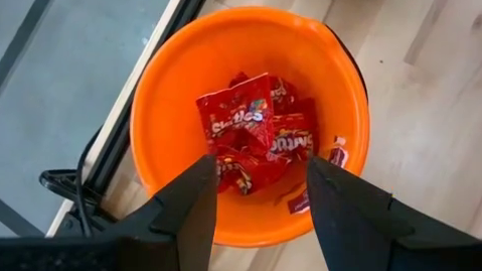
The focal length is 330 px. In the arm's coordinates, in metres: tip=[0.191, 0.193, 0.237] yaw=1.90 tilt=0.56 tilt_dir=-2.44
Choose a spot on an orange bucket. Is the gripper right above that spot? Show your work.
Orange bucket: pixel (256, 40)
Spot straight below the gripper: (294, 170)
Offset right in the image ~ -0.023 m
Offset up in the image ~ 0.103 m
Image right, in the arm's axes = (cos(yaw), sin(yaw)) = (cos(1.90), sin(1.90)) = (-0.323, 0.946)
Image up, in the arm's axes = (-sin(yaw), cos(yaw)) = (-0.946, -0.323)
Move = offset right * image right + offset up * image up = -0.023 * (-0.323, 0.946) + 0.103 * (-0.946, -0.323) = (-0.090, -0.055) m
Target = tip + move = (0.191, 0.193) + (-0.090, -0.055) = (0.101, 0.138) m
Distance to move = sqrt((-0.090)**2 + (-0.055)**2) = 0.105 m
Lined up (within 0.02 m)? 0.105 >= 0.02, so no
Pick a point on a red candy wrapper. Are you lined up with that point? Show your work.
Red candy wrapper: pixel (235, 109)
Spot straight below the gripper: (294, 170)
Offset right in the image ~ -0.048 m
Offset up in the image ~ 0.053 m
Image right, in the arm's axes = (cos(yaw), sin(yaw)) = (cos(1.90), sin(1.90)) = (-0.323, 0.946)
Image up, in the arm's axes = (-sin(yaw), cos(yaw)) = (-0.946, -0.323)
Move = offset right * image right + offset up * image up = -0.048 * (-0.323, 0.946) + 0.053 * (-0.946, -0.323) = (-0.035, -0.063) m
Target = tip + move = (0.191, 0.193) + (-0.035, -0.063) = (0.156, 0.130) m
Distance to move = sqrt((-0.035)**2 + (-0.063)**2) = 0.072 m
Lined up (within 0.02 m)? 0.072 >= 0.02, so no
